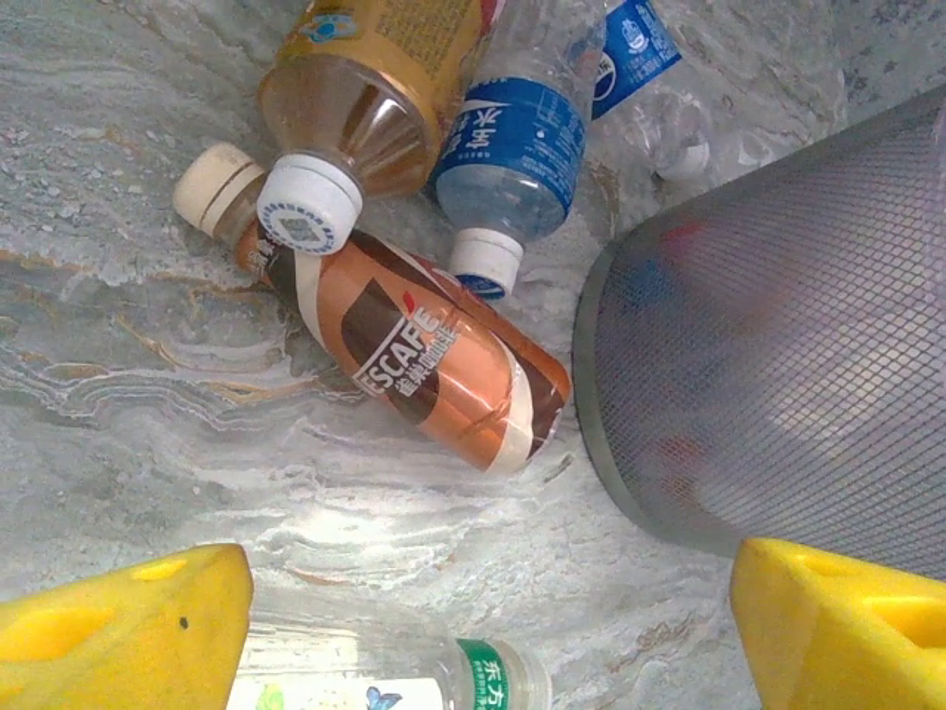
**quick one: gripper goes right, does it move toward the brown Nescafe bottle at pixel column 408, row 333? Write 1 for yes and 0 for no.**
0

**Can you tell if your hand is to the left of the blue-labelled bottle at pixel column 513, row 148? Write 1 for yes and 0 for no.**
1

**Which is it in the photo: is the blue-labelled bottle at pixel column 513, row 148 up or down from the brown Nescafe bottle at pixel column 408, row 333?**
up

